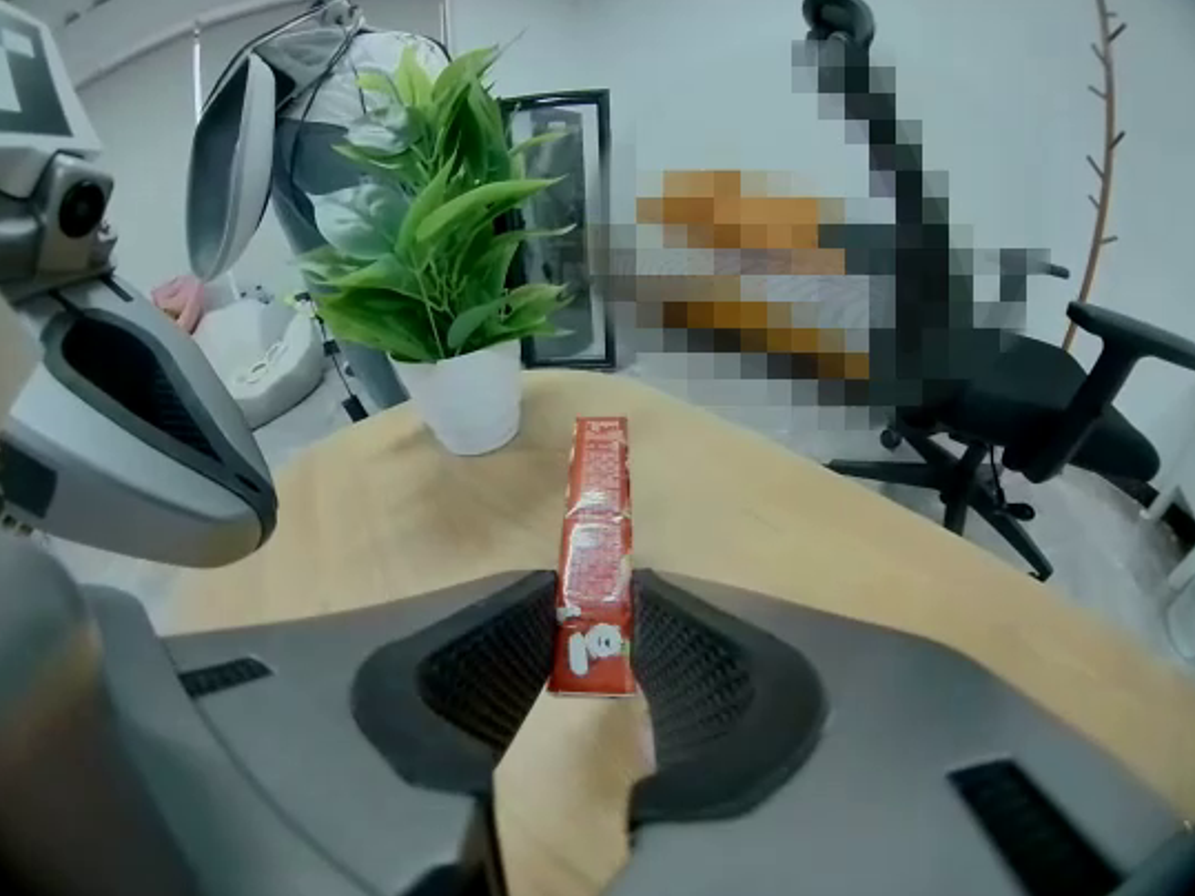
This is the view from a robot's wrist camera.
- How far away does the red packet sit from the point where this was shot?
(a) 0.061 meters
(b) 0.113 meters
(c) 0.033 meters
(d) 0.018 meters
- (b)
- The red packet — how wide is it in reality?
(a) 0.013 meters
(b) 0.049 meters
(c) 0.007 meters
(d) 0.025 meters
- (d)
